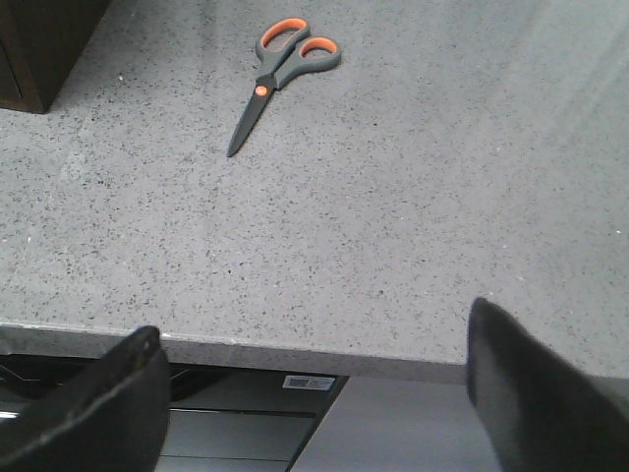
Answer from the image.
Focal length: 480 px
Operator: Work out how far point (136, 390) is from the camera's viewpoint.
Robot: About 9.5 cm
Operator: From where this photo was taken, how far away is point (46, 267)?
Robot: About 30.0 cm
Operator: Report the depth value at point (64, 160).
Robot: About 34.9 cm
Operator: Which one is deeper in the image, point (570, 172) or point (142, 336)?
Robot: Point (570, 172)
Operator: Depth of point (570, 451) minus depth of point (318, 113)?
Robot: About -35.3 cm
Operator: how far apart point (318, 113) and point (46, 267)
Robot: About 24.6 cm
